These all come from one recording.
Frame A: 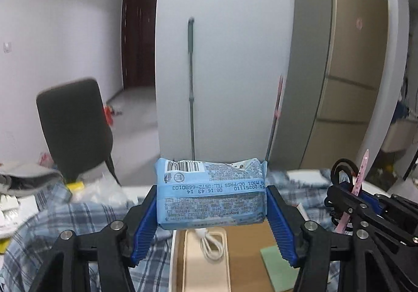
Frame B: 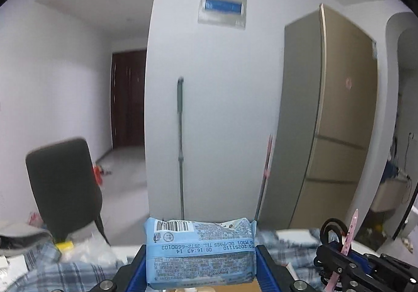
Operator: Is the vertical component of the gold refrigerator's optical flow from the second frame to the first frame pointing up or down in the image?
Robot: Up
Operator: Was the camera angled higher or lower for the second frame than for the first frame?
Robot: Higher
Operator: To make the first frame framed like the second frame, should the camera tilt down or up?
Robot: Up
